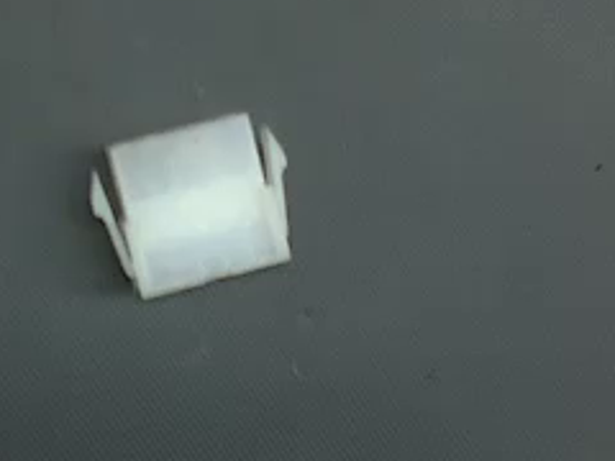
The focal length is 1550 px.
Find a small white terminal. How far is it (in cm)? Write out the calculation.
Pixel: (198, 208)
Edges: (107, 227), (284, 183)
Apparent span = √((284 − 107)² + (227 − 183)²) = 182 px
Physical span ≈ 2.9 cm
Depth = focal length × physical span ÷ apparent span = 1550 × 2.9 ÷ 182 = 24.7 cm
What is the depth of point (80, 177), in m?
0.249
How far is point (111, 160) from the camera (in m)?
0.241
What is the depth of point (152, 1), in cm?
24.8
